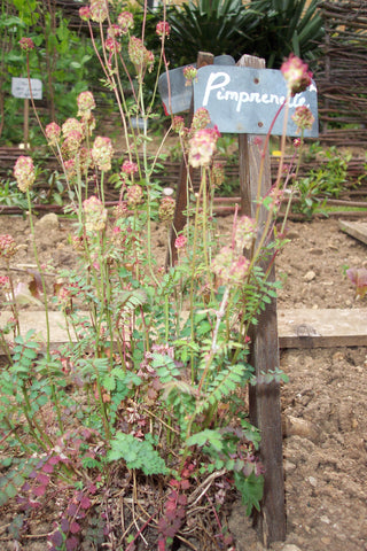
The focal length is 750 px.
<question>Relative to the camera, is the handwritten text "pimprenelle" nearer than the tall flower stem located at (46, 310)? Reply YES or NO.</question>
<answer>NO</answer>
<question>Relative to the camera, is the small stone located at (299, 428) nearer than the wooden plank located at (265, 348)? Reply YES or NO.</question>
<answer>NO</answer>
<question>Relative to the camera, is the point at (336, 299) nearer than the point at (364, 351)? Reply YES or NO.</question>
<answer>NO</answer>
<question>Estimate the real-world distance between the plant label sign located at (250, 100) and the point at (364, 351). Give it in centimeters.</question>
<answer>52.3 centimetres</answer>
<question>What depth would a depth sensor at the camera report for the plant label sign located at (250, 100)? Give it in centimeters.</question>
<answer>99.5 centimetres</answer>
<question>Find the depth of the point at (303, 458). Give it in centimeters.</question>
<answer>105.2 centimetres</answer>
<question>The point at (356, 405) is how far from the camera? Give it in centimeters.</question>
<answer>115.4 centimetres</answer>
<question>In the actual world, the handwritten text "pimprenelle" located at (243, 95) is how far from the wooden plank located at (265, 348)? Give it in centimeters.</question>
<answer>33.4 centimetres</answer>
